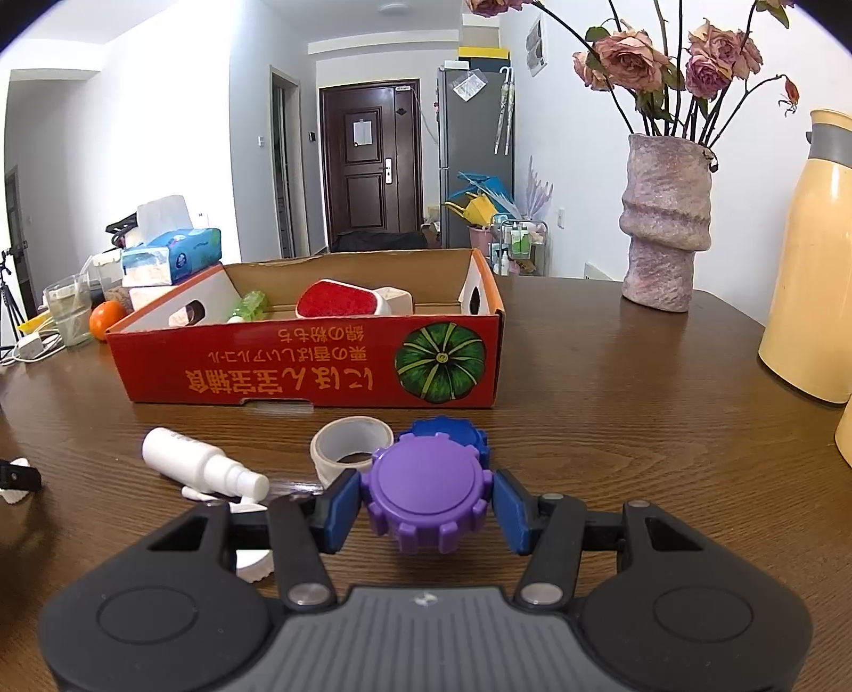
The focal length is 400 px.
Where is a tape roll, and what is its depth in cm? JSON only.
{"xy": [346, 444], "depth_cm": 22.9}
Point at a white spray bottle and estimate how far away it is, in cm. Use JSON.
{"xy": [202, 466], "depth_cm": 19.1}
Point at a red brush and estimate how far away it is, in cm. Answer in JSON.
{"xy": [335, 300], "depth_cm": 37.6}
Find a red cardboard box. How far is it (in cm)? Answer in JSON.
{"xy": [319, 367], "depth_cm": 26.3}
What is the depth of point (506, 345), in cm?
37.2
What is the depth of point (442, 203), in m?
2.806
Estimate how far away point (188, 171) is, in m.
2.150
